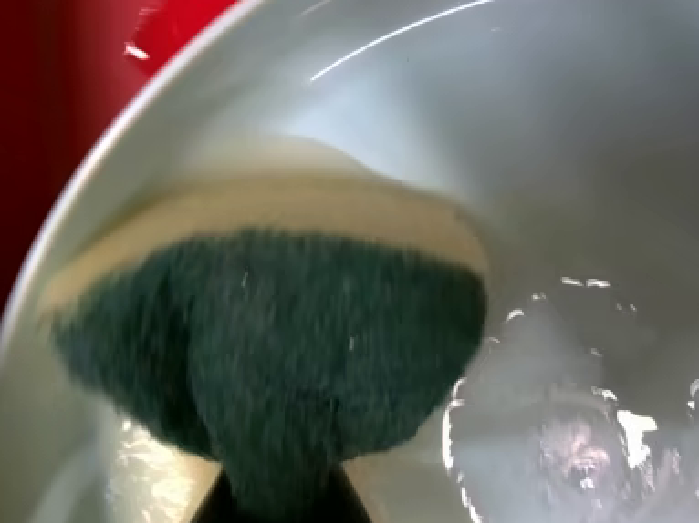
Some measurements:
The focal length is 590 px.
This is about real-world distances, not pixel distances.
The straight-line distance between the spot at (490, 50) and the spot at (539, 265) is 3.6 cm.
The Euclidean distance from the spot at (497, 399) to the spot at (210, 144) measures 6.7 cm.
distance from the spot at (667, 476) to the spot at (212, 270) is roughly 9.6 cm
